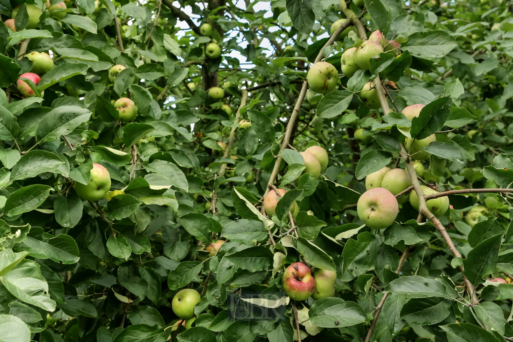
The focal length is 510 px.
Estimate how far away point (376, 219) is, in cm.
82.6
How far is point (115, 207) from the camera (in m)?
0.915
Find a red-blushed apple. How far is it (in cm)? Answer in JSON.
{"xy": [377, 208], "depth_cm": 82.8}
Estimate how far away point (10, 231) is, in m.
0.725
